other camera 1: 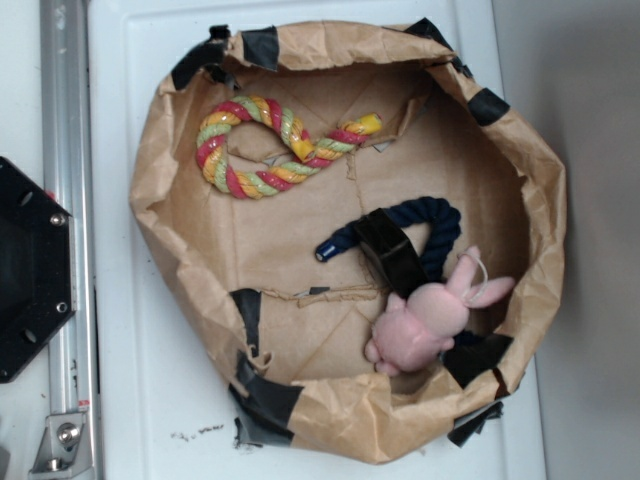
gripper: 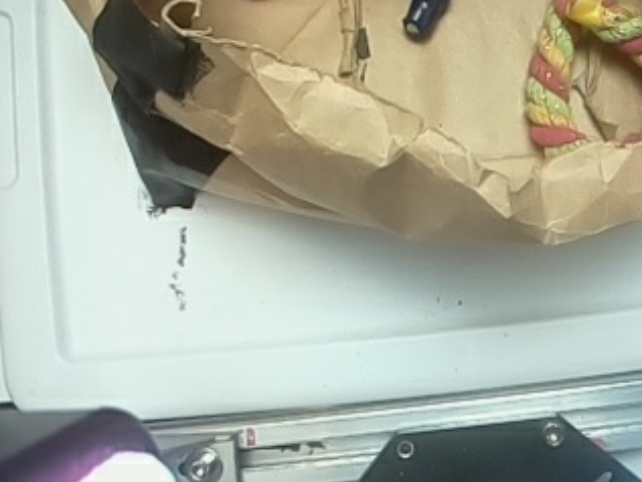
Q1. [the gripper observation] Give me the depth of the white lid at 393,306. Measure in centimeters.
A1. 29.3 cm

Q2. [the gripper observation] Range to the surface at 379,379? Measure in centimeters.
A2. 29.3 cm

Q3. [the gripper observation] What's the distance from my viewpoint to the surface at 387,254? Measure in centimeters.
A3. 29.4 cm

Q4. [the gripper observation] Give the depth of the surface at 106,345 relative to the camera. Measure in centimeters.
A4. 31.2 cm

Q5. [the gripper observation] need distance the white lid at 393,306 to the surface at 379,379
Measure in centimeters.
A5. 3.2 cm

